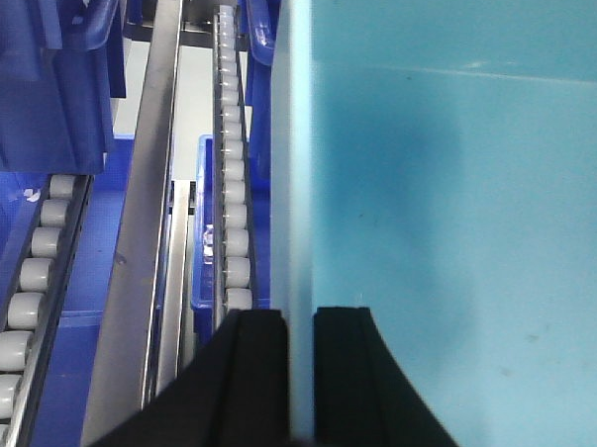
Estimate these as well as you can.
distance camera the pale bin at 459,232 0.211 meters
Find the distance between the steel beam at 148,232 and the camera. 0.442 meters
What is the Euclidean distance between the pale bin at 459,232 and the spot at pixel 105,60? 0.357 meters
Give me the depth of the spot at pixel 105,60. 0.429 meters
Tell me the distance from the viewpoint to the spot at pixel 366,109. 0.225 meters
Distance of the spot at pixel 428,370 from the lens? 0.206 meters
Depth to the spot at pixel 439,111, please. 0.218 meters
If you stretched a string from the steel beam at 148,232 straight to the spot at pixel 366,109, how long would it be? 0.281 meters
